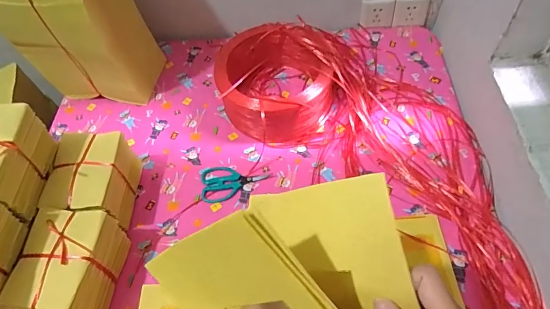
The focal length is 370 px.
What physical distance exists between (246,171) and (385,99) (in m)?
0.375

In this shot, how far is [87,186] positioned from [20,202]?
0.101 m

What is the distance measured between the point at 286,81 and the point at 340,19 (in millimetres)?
228

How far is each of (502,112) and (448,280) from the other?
33.6 cm

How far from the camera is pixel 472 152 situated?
30.25 inches

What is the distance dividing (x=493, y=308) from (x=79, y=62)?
0.946 m

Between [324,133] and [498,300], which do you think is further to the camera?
[324,133]

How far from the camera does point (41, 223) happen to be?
61.7cm

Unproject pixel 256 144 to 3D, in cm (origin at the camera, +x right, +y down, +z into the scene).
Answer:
(-4.2, -2.2, 83.5)

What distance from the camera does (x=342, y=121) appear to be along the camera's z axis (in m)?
0.830

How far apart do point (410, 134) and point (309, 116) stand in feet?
0.747

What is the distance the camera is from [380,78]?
0.893m

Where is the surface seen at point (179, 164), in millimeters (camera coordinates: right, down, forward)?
(-213, 22, 821)

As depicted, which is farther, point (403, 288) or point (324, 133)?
point (324, 133)

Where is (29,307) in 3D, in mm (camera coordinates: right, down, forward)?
(-367, 229, 552)

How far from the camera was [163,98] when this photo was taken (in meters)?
0.926

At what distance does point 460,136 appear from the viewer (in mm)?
794

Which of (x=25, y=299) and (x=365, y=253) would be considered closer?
(x=365, y=253)

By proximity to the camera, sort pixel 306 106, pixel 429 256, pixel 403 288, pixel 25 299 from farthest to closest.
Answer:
pixel 306 106 → pixel 429 256 → pixel 25 299 → pixel 403 288

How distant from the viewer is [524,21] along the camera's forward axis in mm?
675

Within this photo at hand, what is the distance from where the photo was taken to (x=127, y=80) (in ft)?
2.790

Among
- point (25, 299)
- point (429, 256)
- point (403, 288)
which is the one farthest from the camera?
point (429, 256)

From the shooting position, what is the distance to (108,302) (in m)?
0.653
